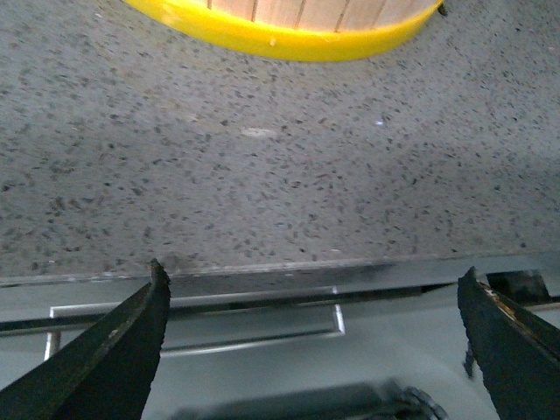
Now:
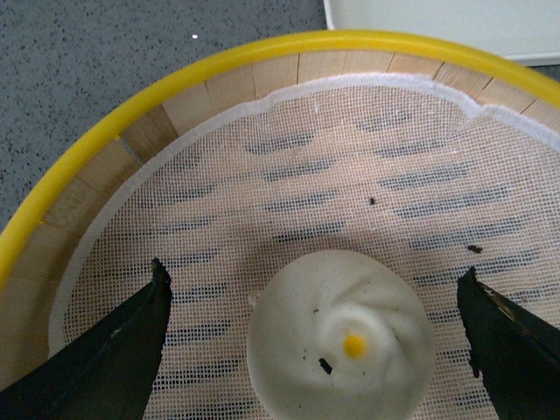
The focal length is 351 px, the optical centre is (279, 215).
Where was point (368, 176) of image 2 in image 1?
out of view
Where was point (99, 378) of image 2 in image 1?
on the gripper
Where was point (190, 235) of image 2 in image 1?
out of view
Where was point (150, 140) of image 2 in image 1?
out of view
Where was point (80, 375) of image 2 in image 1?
on the gripper
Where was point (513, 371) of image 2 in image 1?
on the gripper
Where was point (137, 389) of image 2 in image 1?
on the gripper
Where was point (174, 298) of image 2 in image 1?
on the gripper
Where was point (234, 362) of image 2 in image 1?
out of view
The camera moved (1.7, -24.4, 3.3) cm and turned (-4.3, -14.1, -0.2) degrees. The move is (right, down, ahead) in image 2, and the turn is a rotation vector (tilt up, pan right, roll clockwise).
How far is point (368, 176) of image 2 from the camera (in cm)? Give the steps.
Same point in image 1: out of view, so can't triangulate
Depth by eye ≈ 14.5 cm
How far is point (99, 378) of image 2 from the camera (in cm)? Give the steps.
Same point in image 1: it moves with the camera, so can't triangulate
Depth by eye ≈ 6.3 cm
